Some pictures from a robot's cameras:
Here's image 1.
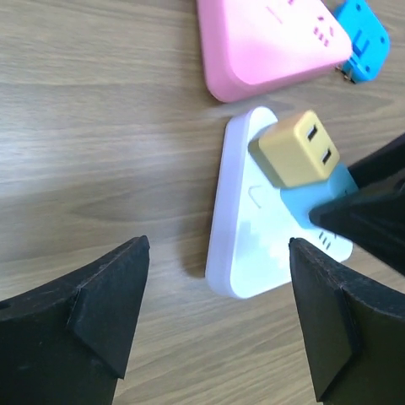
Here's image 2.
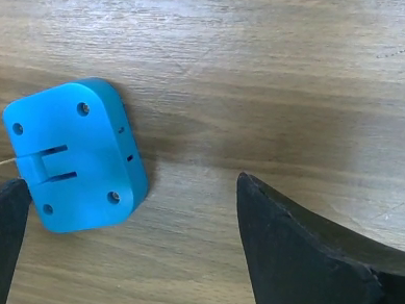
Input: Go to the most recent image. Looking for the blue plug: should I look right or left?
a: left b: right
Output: a: left
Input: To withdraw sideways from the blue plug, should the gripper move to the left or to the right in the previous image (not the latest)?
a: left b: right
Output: a: left
